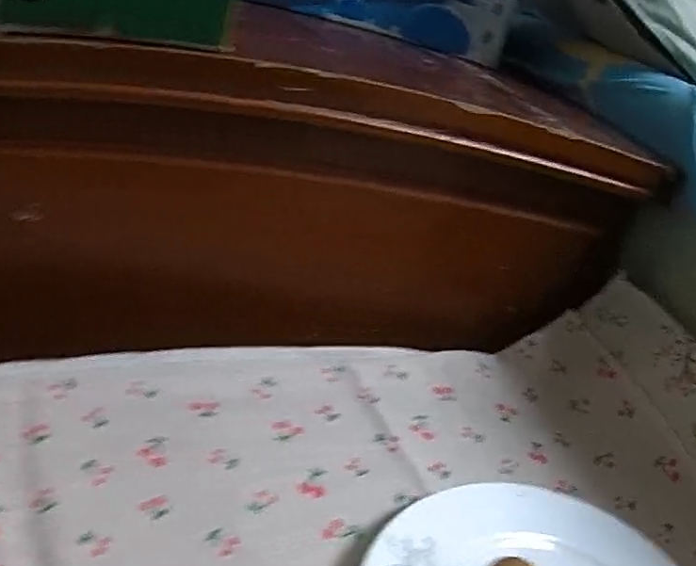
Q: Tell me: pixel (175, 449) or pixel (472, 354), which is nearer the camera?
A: Pixel (175, 449)
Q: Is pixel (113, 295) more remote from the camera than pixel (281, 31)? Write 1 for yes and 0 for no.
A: 0
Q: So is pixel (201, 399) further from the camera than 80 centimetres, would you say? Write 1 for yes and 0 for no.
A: 0
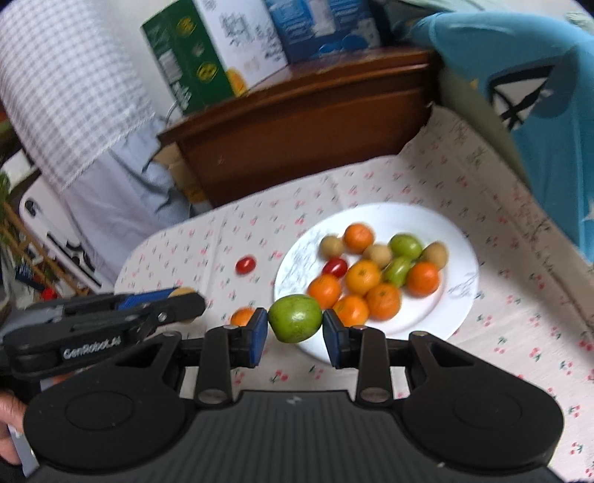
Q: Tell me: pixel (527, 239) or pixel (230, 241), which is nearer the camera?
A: Pixel (527, 239)
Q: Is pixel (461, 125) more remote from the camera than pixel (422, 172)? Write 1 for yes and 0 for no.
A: 0
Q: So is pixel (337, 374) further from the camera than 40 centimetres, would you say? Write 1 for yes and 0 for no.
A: 0
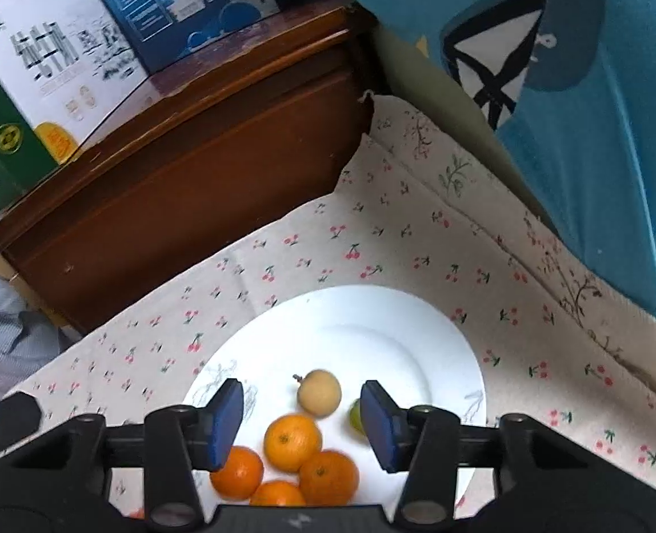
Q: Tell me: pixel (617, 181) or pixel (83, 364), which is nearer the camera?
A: Pixel (617, 181)
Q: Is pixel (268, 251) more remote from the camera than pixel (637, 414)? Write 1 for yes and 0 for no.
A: 1
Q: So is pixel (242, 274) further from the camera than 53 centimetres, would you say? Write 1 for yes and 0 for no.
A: 0
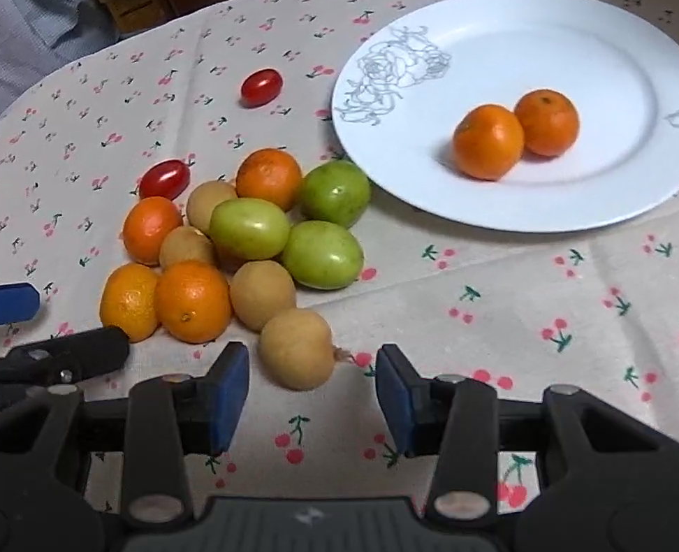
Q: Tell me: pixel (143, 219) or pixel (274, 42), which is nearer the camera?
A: Pixel (143, 219)
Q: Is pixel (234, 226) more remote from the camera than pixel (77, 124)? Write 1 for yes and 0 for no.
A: 0
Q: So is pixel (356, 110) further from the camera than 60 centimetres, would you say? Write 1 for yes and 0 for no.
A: 0
